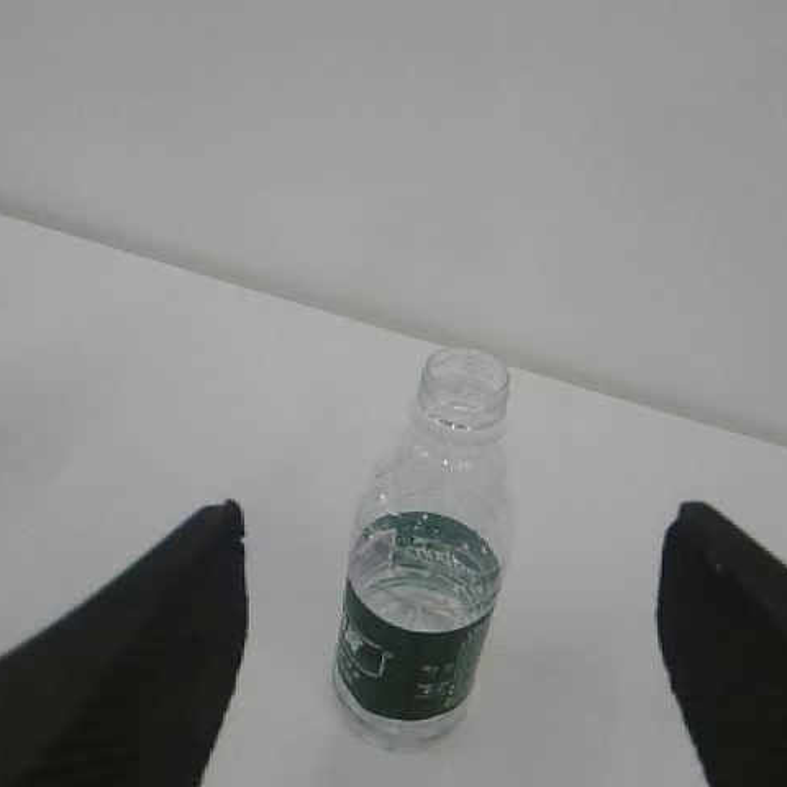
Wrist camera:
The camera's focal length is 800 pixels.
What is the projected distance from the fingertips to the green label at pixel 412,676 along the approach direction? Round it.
12 cm
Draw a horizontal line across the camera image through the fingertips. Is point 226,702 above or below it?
below
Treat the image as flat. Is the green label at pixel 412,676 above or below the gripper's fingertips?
below
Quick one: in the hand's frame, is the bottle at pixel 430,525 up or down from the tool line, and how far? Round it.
9 cm down
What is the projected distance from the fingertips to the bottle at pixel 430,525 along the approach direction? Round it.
13 cm
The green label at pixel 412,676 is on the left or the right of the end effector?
left
